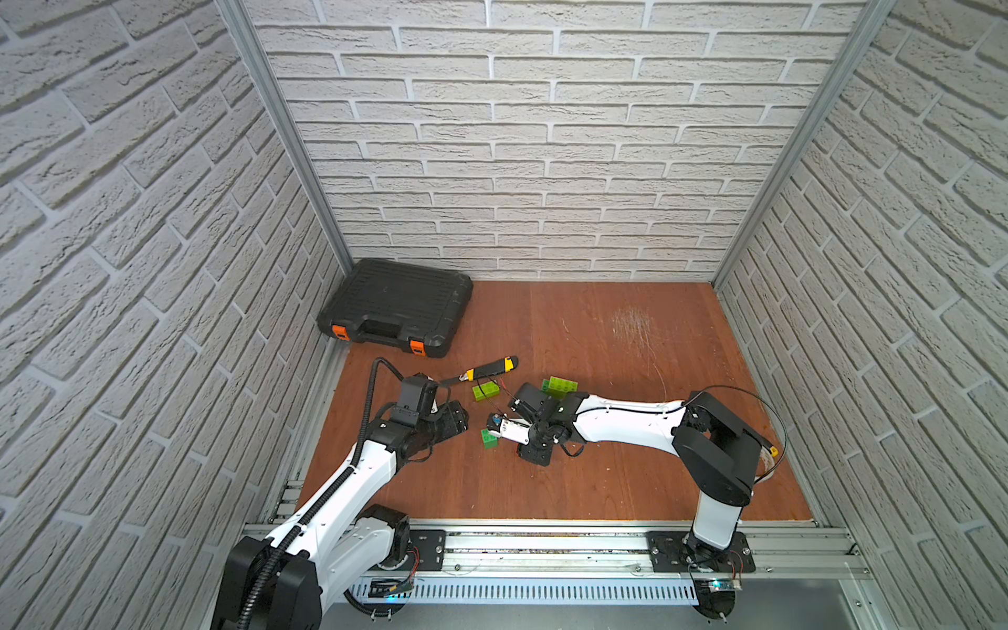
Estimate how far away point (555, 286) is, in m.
1.23
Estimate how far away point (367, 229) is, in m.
1.12
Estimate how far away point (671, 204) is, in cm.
106.4
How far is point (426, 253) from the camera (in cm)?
119.3
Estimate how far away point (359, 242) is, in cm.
116.5
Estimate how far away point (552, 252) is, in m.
1.19
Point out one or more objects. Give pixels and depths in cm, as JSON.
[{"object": "black plastic tool case", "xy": [385, 302], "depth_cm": 107.9}]
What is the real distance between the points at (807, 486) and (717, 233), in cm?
69.6
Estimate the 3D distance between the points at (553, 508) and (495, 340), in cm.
46.4
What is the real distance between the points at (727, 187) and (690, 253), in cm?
22.7
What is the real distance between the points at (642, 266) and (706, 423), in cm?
78.1
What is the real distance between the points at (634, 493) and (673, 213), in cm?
75.4
